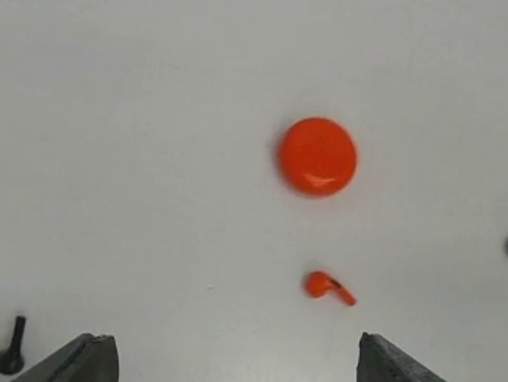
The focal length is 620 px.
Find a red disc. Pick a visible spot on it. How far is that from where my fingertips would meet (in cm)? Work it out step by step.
Where the fingertips would meet: at (233, 346), depth ~ 14.9 cm
Red disc: at (318, 155), depth ~ 36.8 cm
Ahead = object depth - fingertip depth = 36.8 - 14.9 = 21.9 cm
Right of the fingertips ~ 5.1 cm
Down from the fingertips ~ -8.8 cm
Total distance = sqrt(ahead**2 + right**2 + down**2) = sqrt(21.9**2 + 5.1**2 + (-8.8)**2) = 24.1 cm
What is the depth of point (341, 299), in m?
0.370
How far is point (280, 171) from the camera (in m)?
0.380
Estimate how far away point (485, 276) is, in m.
0.389
